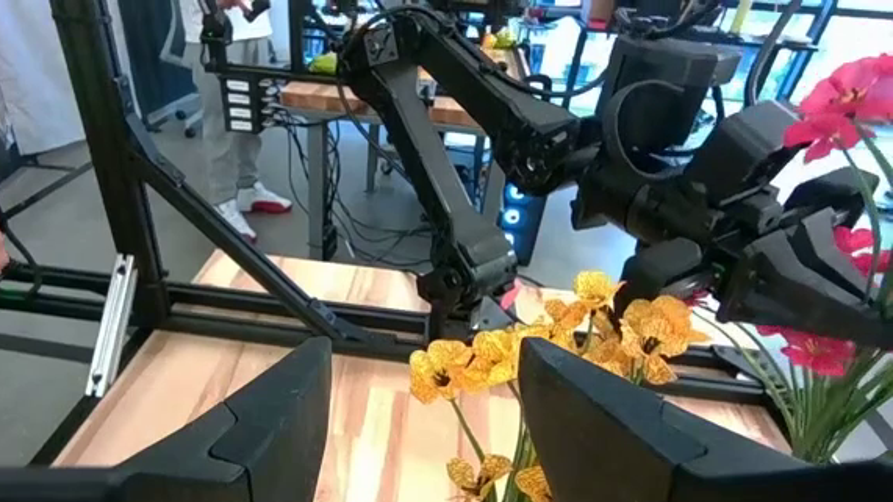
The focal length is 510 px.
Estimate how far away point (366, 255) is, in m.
2.205
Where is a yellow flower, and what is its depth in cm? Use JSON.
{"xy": [440, 365], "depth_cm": 21.7}
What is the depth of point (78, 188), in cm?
268.2
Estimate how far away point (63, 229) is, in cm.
233.9
